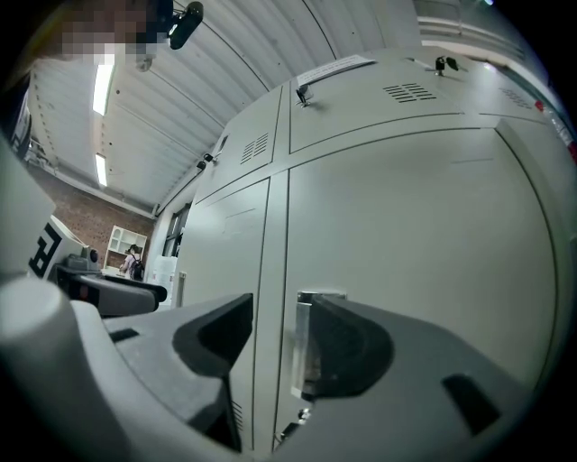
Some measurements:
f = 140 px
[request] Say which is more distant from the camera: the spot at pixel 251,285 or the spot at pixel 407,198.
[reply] the spot at pixel 251,285
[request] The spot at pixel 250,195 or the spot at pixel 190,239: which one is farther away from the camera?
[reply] the spot at pixel 190,239
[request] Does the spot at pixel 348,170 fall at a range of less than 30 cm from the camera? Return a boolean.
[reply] true
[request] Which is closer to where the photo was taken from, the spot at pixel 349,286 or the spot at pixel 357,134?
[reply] the spot at pixel 349,286
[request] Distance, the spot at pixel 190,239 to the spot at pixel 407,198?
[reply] 37 cm
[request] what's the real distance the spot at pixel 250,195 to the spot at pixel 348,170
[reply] 14 cm
